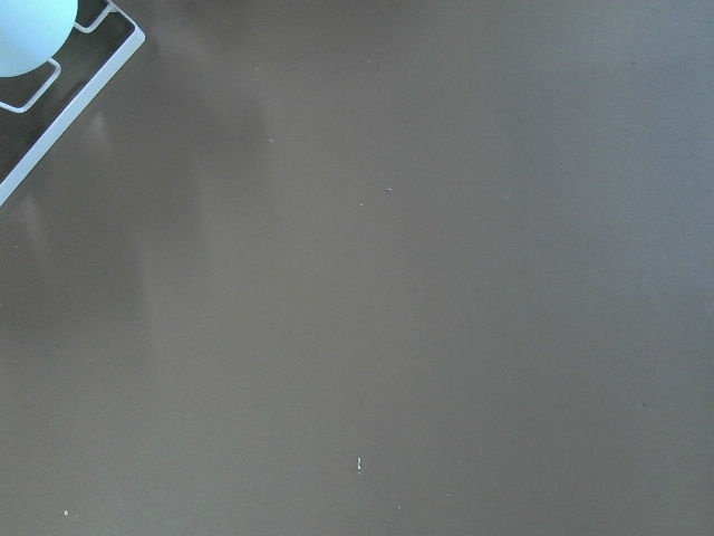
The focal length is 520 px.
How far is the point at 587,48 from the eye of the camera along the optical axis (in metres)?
0.374

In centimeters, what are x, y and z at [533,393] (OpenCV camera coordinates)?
(12.5, 8.7, 36.9)

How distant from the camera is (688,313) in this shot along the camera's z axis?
37.0 centimetres

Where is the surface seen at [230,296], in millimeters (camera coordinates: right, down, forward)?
(-91, 18, 371)

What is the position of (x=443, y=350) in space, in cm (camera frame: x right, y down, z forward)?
(6.1, 5.6, 37.0)

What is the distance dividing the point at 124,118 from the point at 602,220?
1.153 ft

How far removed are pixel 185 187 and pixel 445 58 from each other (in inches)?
8.21

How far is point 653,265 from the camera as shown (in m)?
0.371

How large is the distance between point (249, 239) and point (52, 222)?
0.465 feet

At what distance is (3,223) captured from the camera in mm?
372

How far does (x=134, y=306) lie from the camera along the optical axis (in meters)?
0.371

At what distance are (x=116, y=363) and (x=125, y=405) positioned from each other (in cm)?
3.1

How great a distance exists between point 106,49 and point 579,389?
16.41 inches

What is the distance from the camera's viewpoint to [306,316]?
0.370 meters

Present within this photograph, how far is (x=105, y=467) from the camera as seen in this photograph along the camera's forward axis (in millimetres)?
368

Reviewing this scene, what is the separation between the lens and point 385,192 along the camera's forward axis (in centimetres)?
37.2

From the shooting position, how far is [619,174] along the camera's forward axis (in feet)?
1.221

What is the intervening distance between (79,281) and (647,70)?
0.436 metres
